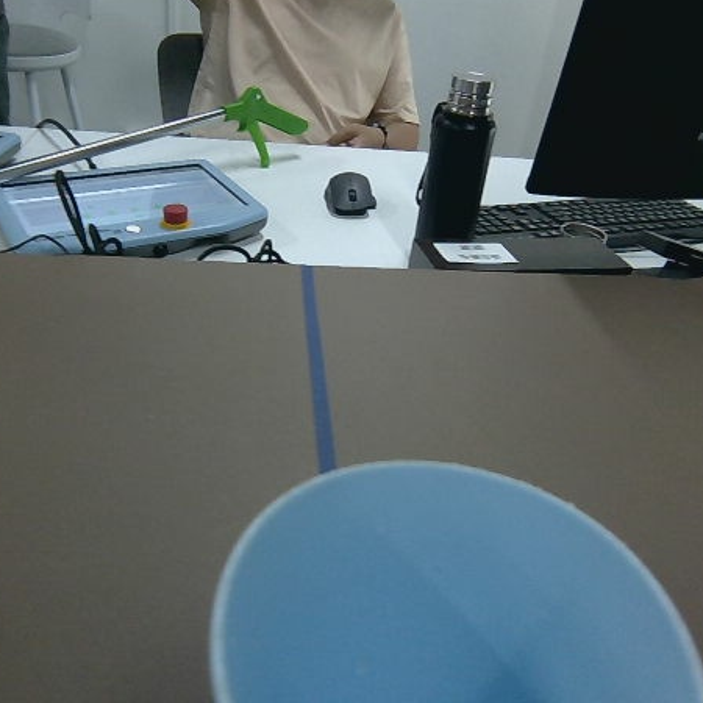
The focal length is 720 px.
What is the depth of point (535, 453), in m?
0.433
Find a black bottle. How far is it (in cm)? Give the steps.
Position in the image: (450, 191)
Edge pixels: (430, 152), (488, 163)
Apparent size = √((488 - 430)² + (163 - 152)²) = 59 px
Real size ≈ 6.5 cm
Distance = focal length · real size / apparent size = 720 · 6.5 / 59 = 79.3 cm
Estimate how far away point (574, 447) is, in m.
0.442
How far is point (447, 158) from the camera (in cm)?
78.8
